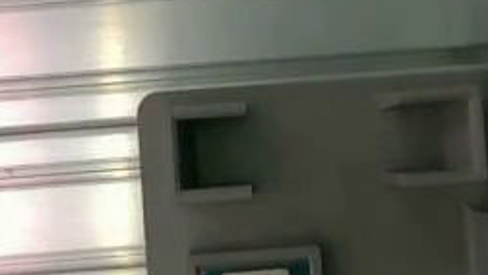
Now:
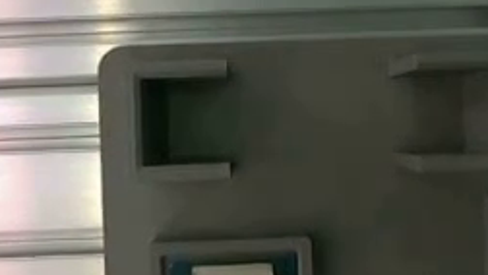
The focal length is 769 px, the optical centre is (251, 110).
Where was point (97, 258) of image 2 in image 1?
[141, 271]
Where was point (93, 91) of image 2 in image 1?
[133, 131]
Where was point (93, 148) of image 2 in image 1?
[134, 178]
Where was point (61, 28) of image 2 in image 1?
[102, 78]
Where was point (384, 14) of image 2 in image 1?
[373, 57]
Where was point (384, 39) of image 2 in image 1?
[374, 78]
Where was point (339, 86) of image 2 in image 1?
[338, 118]
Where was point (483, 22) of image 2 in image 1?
[456, 60]
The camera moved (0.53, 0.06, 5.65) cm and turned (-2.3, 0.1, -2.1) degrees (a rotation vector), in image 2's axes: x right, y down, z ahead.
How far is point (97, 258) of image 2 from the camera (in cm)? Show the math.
Same point in image 1: (141, 271)
Lens distortion: small
Corrected for the turn = (141, 271) rotated by (2.3, -0.1, 2.1) degrees = (135, 235)
Shift in x = 135 - 97 = 38 px
Pixels from centre = 135 - 251 = -116 px
Depth = (focal length * move right - pixels from centre * move ahead) / shift = (769 * 0.53 - (-116) * 5.65) / 38 = (407.57 - (-655.4)) / 38 = 1062.97 / 38 = 28.0 cm
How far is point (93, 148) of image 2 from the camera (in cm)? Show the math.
Same point in image 1: (134, 178)
Lens distortion: small
Corrected for the turn = (134, 178) rotated by (2.3, -0.1, 2.1) degrees = (131, 143)
Shift in x = 131 - 93 = 38 px
Pixels from centre = 131 - 251 = -120 px
Depth = (focal length * move right - pixels from centre * move ahead) / shift = (769 * 0.53 - (-120) * 5.65) / 38 = (407.57 - (-678)) / 38 = 1085.57 / 38 = 28.6 cm
